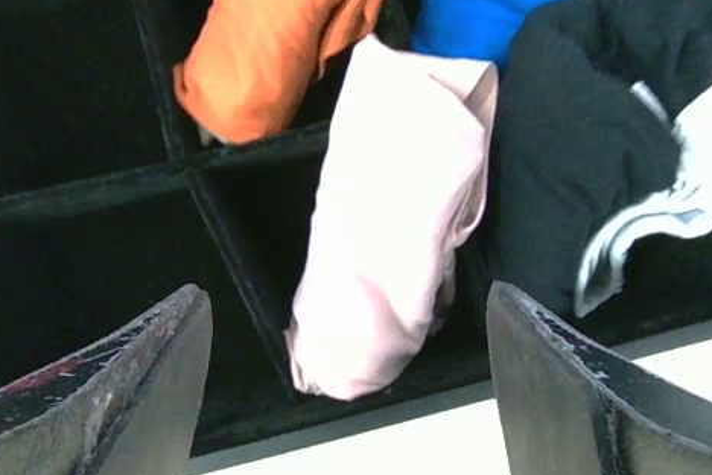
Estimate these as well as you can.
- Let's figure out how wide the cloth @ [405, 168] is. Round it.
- About 4cm
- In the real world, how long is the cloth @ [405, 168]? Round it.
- About 10cm
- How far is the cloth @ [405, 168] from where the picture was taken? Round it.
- About 18cm
